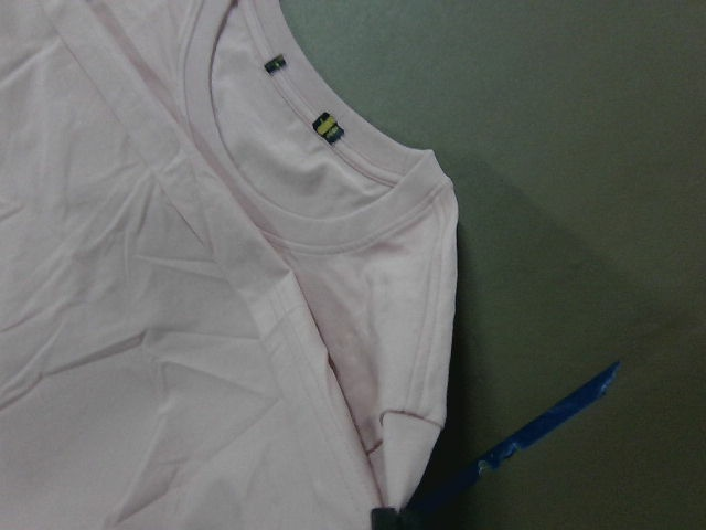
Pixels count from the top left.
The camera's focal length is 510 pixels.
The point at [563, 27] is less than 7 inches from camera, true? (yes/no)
no
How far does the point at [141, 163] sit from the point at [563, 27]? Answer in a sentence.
They're about 10.1 inches apart.
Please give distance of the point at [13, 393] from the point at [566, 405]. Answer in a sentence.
It comes to 12.8 inches.
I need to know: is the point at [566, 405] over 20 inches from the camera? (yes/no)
no
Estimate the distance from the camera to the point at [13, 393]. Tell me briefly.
Maybe 12.3 inches.
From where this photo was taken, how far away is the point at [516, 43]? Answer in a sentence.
That's 11.3 inches.
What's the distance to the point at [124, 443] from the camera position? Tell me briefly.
11.9 inches, roughly.
